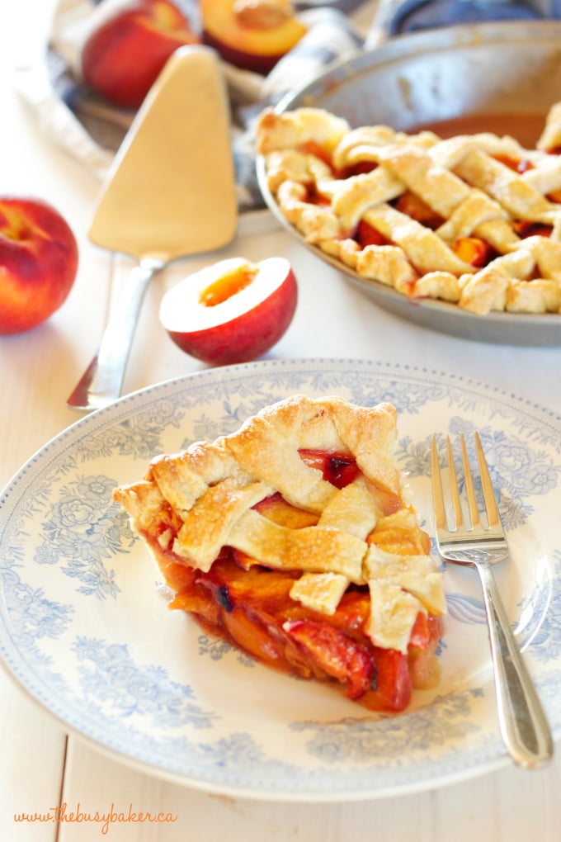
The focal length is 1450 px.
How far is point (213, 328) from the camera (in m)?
0.680
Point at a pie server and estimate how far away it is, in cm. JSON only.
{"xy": [163, 200], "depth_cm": 82.7}
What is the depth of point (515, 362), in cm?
71.6
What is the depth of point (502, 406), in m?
0.622
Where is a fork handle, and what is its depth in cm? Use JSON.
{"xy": [514, 685], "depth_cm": 48.5}
